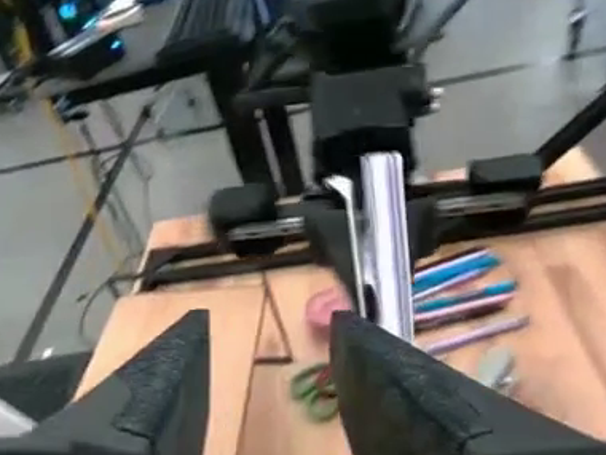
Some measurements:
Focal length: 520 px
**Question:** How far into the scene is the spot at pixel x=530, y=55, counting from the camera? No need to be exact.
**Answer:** about 110 inches

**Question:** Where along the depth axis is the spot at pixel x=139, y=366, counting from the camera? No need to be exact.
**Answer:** about 3 inches

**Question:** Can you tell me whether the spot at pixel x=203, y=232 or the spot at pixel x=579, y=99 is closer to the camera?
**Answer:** the spot at pixel x=203, y=232

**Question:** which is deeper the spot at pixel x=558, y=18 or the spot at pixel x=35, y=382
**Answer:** the spot at pixel x=558, y=18

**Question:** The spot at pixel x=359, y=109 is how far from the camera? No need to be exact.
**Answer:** about 11 inches

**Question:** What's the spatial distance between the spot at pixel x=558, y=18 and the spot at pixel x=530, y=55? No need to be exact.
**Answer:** about 17 inches

